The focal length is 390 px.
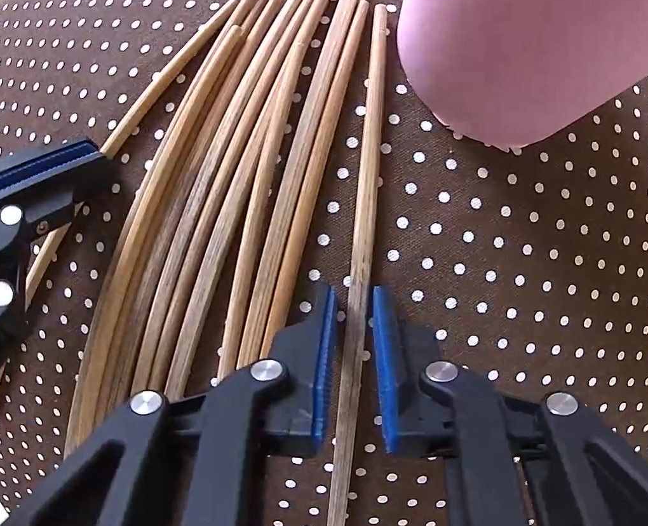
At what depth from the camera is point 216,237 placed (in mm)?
113

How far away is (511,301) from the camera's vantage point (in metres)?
0.112

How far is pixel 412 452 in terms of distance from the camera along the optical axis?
0.225 feet

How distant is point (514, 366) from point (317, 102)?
0.344 ft

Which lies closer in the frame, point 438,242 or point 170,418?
point 170,418

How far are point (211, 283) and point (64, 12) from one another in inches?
5.58

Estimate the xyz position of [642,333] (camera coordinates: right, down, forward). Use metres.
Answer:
(0.118, 0.033, 0.110)

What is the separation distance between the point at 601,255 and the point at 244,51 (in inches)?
5.60

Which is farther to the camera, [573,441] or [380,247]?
[380,247]

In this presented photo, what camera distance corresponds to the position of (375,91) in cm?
11.3

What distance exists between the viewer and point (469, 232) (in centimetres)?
11.4

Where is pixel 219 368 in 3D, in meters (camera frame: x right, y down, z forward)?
(-0.031, 0.032, 0.113)

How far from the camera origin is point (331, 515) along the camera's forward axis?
0.113 metres

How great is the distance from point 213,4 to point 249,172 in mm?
69

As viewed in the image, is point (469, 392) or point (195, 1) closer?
point (469, 392)

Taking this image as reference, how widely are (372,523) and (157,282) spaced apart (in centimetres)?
10.9

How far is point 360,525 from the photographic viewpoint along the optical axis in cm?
11.5

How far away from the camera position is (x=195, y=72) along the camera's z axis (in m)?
0.117

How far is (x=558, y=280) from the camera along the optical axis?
0.367ft

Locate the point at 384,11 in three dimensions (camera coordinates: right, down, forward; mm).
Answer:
(20, -85, 113)
